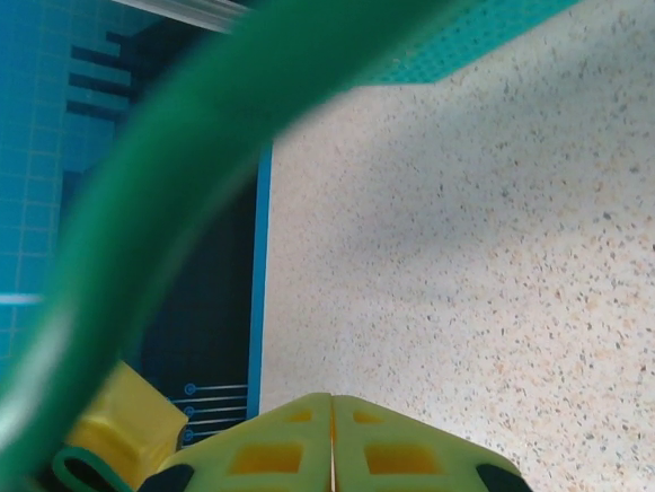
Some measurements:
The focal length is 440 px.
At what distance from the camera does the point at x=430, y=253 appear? 36.0 cm
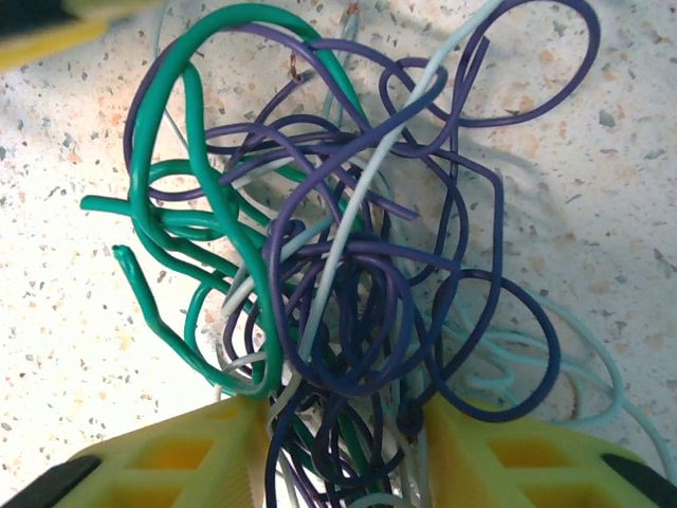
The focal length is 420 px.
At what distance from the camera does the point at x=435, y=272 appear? 10.2 cm
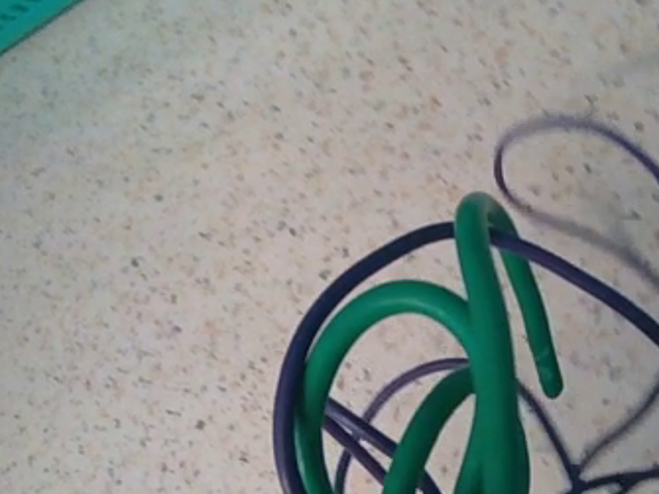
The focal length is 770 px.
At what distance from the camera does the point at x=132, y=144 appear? 32.2 cm
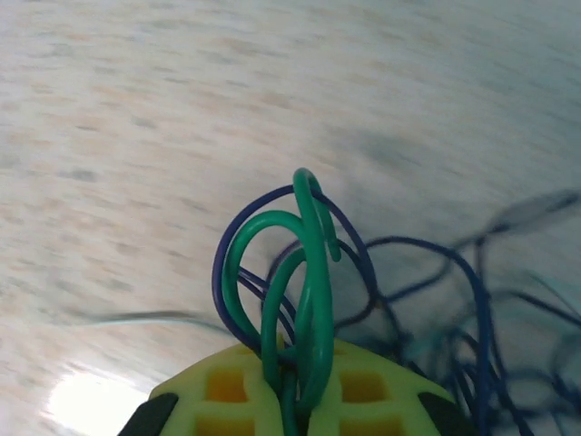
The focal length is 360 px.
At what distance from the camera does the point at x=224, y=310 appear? 7.6 cm
